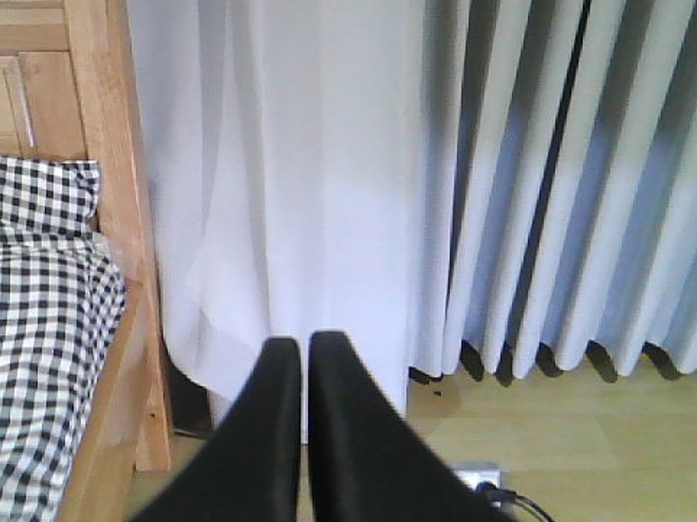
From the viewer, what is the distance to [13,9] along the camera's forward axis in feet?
2.69

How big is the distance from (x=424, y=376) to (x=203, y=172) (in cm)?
68.7

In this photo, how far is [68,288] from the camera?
79.7cm

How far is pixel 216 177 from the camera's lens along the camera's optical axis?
3.484ft

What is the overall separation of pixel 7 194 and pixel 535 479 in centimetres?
98.1

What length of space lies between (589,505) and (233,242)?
29.32 inches

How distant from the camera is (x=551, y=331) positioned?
4.872 ft

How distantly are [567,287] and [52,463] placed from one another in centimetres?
103.0

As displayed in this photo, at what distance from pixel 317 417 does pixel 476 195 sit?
1159 mm

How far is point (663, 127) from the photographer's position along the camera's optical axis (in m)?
1.26

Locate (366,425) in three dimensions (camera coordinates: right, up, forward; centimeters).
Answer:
(0.2, -2.0, 9.0)

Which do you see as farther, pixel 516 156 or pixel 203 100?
pixel 516 156

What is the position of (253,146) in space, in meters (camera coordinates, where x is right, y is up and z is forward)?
(-0.133, 0.161, 0.998)

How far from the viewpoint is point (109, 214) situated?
96.9 centimetres

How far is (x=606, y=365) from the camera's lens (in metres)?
1.56

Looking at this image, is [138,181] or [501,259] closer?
[138,181]

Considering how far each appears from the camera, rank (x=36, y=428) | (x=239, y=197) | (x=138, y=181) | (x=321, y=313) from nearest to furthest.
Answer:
(x=36, y=428)
(x=138, y=181)
(x=239, y=197)
(x=321, y=313)

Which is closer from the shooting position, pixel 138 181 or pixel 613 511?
pixel 138 181

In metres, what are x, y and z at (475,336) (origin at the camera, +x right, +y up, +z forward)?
(0.252, -0.149, 1.475)

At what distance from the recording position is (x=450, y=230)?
1.27m

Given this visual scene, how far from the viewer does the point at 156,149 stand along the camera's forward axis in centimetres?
102.9

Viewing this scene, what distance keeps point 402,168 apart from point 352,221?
0.11 meters

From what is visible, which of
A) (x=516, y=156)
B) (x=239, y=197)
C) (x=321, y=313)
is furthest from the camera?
(x=516, y=156)
